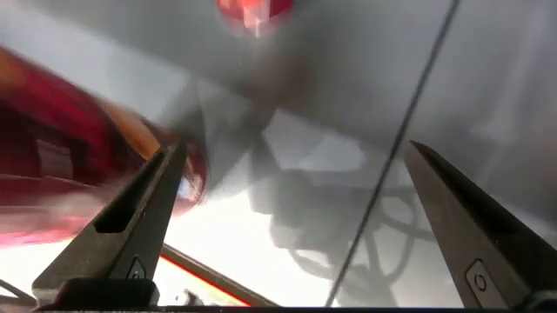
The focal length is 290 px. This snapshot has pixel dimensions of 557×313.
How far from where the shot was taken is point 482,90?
0.216 m

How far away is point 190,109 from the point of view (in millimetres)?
233

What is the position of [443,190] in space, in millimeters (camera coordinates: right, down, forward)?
(52, 11, 92)

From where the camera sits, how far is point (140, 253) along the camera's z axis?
0.259 feet

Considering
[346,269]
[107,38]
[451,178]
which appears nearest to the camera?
[451,178]

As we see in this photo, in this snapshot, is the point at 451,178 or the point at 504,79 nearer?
the point at 451,178

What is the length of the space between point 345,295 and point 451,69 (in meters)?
0.186

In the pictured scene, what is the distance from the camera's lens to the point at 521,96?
212mm

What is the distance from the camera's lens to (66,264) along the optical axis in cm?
6.5

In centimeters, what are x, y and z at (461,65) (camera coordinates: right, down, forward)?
(14.1, -7.1, 22.2)

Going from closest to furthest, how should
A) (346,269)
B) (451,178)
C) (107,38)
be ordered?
(451,178) → (346,269) → (107,38)

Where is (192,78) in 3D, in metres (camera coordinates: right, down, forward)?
(-0.073, -0.065, 0.238)

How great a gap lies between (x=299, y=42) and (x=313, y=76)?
33 mm

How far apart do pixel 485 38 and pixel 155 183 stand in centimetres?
26.2

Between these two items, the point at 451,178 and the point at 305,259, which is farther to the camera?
the point at 305,259

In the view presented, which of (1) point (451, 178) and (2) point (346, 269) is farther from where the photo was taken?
(2) point (346, 269)

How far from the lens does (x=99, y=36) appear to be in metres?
0.259

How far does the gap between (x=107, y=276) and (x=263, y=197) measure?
150 mm

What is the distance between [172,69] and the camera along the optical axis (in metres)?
0.242

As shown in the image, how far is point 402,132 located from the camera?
0.700 ft

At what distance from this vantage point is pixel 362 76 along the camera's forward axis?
22.6cm

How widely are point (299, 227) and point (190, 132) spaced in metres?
0.113

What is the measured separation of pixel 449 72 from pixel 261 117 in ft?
0.491
